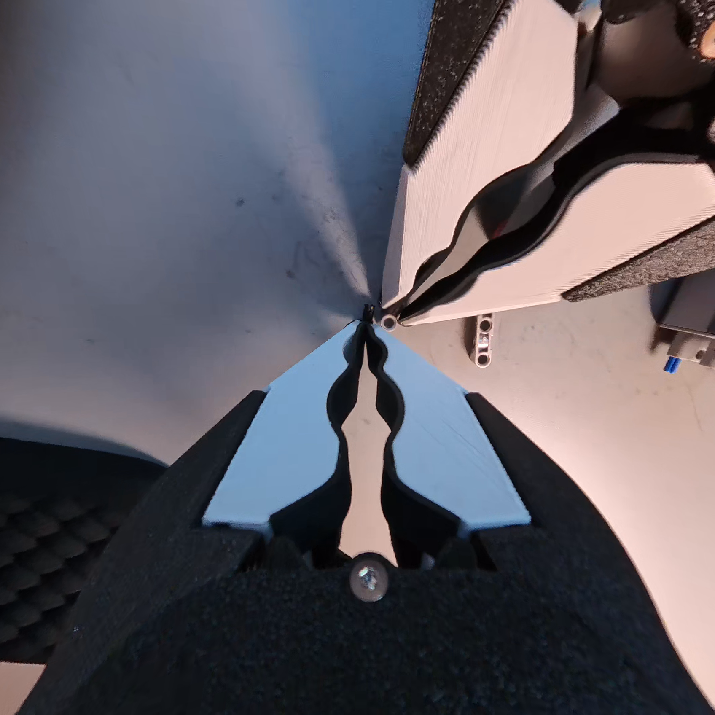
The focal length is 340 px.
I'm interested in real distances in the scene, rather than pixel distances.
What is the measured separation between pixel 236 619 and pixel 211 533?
0.061 feet

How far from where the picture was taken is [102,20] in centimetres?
12.7

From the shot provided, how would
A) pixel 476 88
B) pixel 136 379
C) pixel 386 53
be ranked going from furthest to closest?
pixel 136 379, pixel 386 53, pixel 476 88

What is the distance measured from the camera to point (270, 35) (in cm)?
12.9

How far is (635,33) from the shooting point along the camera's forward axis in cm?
7.2

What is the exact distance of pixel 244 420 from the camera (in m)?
0.088

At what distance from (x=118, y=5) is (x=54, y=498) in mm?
199

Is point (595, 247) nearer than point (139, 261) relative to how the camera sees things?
Yes

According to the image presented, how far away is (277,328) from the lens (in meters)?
0.158

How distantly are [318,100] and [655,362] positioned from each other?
197 mm

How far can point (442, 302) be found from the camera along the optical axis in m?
0.121

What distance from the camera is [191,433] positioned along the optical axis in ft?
0.564

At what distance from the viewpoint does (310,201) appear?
0.473ft

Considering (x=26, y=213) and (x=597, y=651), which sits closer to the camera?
(x=597, y=651)

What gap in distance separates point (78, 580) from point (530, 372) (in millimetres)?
246

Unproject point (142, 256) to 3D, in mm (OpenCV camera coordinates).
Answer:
(-91, -43, 149)

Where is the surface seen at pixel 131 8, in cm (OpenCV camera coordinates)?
(-8.0, -12.4, 12.6)

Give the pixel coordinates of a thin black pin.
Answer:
(367, 311)
